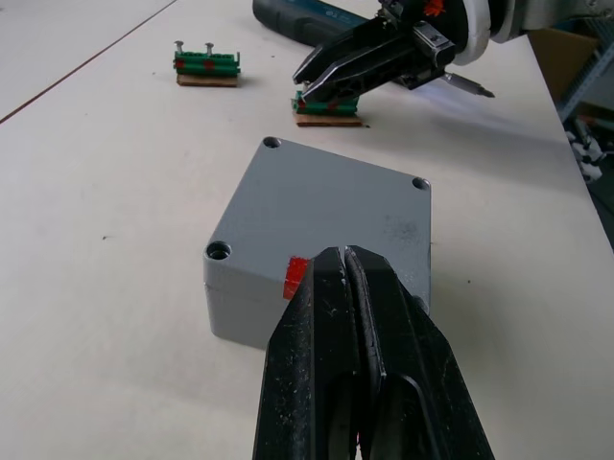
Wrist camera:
How far is the point at x=386, y=69 from me, looking through this camera?
[A] 23 cm [B] 40 cm
A
Let me know whether the point at x=537, y=132 is farther from the camera than 50 cm.
[A] Yes [B] No
B
What depth would a depth sensor at the camera report for the point at x=76, y=76?
[A] 43 cm [B] 26 cm [C] 16 cm
B
